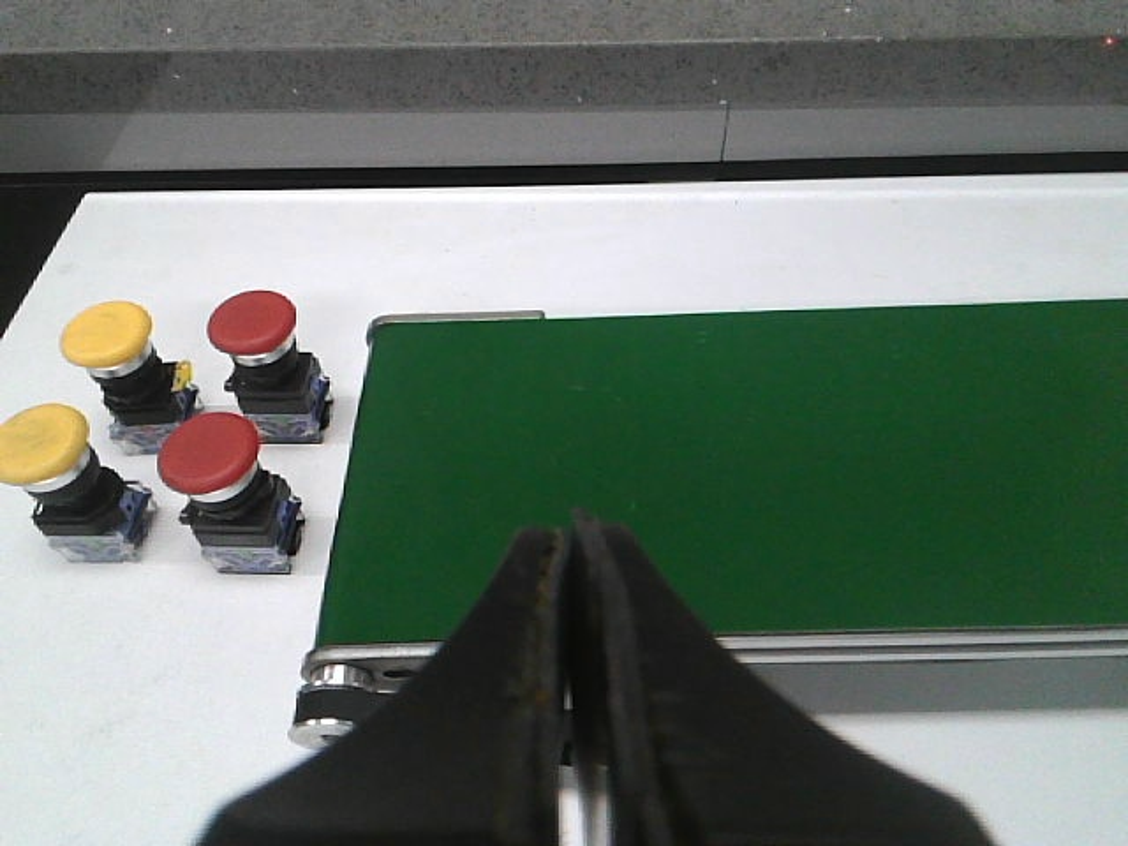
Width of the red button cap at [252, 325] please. 3.7cm
